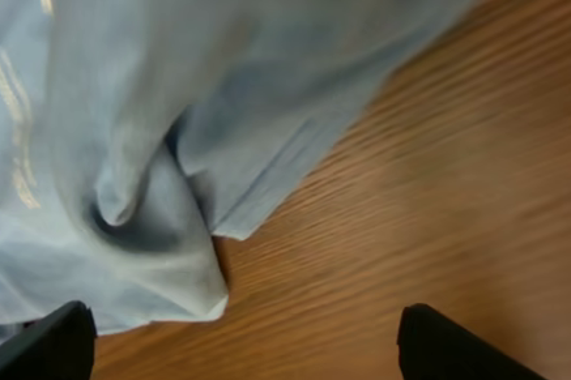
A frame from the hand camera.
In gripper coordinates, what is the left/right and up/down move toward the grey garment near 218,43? Left by 11 mm, up by 47 mm.
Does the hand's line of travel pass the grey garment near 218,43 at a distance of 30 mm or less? No.
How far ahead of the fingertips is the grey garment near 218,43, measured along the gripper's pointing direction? ~103 mm.
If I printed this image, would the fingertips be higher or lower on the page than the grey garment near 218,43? Lower.
